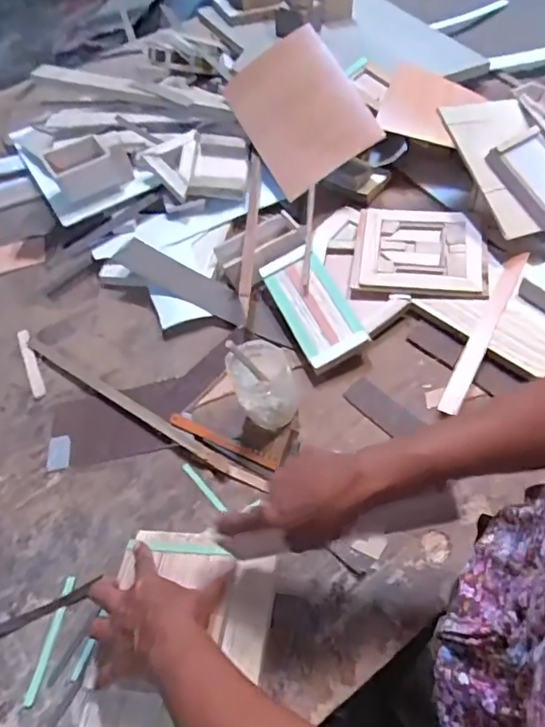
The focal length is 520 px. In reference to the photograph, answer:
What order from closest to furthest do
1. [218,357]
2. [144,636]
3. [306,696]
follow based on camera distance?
[144,636], [306,696], [218,357]

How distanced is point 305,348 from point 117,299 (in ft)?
0.947

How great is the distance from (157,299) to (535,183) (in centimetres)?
52.8

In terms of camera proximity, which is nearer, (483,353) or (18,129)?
(483,353)

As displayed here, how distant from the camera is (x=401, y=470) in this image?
365 mm

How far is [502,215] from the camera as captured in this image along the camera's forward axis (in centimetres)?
64.3

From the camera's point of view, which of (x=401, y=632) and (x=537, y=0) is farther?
(x=537, y=0)

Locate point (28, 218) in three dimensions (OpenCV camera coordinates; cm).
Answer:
(-36.8, -22.8, 87.7)

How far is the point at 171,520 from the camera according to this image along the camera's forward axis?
0.586m

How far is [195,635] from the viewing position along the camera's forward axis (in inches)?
14.92

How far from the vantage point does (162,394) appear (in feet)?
2.157

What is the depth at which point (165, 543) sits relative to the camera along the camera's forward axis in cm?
54.3

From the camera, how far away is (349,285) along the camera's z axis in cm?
67.4

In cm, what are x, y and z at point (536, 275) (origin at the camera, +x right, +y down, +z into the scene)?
(35.0, -11.7, 63.6)

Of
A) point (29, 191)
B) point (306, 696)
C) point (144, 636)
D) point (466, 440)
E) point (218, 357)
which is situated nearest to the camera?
point (466, 440)

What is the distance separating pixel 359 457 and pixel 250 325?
336 millimetres

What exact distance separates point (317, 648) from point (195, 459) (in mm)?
232

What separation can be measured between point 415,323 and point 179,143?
465mm

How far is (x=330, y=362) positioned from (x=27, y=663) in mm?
407

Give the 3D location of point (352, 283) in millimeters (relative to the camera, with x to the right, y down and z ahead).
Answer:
(109, -107, 674)

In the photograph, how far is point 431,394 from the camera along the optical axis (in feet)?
1.945

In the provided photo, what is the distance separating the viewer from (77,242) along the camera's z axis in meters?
0.809

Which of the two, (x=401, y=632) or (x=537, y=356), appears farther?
(x=537, y=356)
